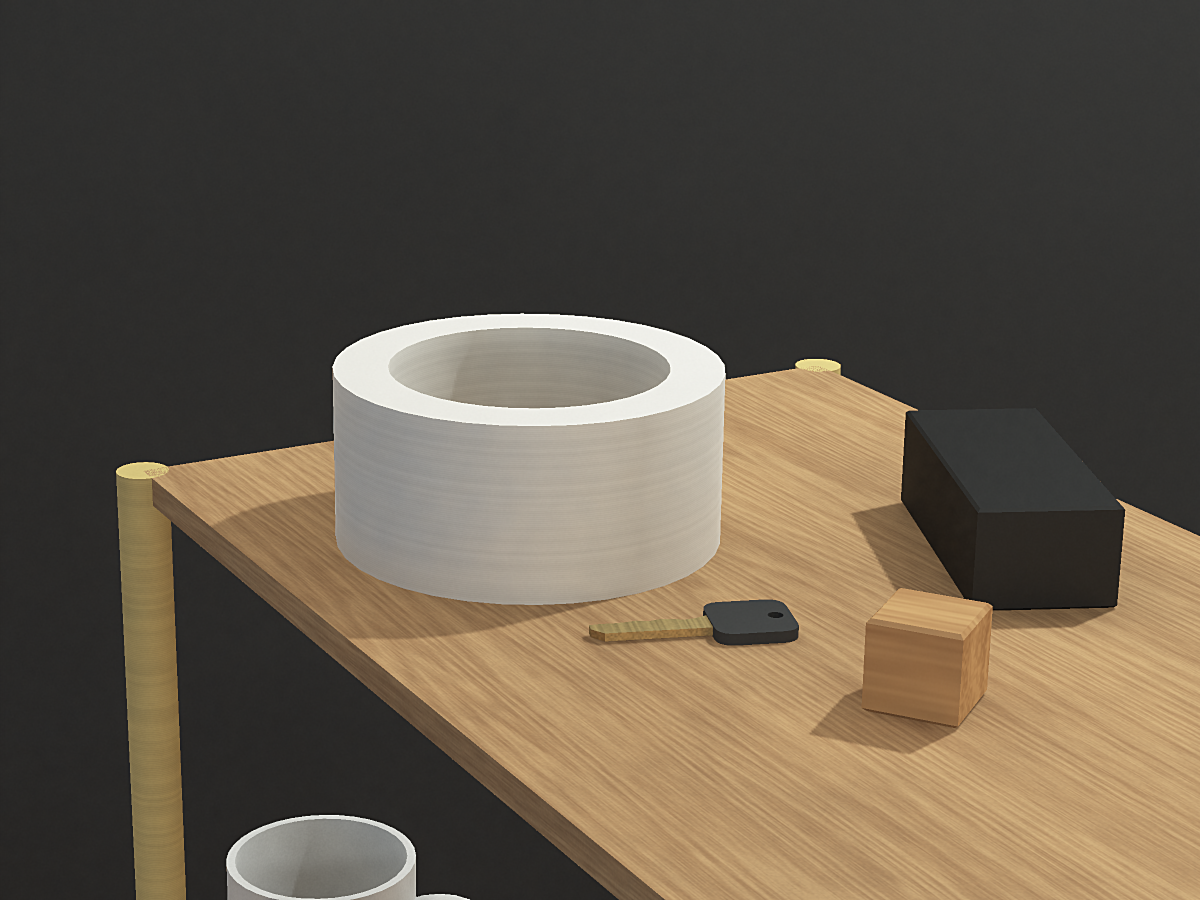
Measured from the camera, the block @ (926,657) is 0.58 m away.
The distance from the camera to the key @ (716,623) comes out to 0.64 m.
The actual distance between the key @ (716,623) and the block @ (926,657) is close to 0.07 m.
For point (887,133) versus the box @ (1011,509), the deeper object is point (887,133).
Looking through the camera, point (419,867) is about 1.33 m away.
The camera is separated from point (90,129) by 1.20 m.
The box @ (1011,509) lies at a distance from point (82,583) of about 0.73 m.
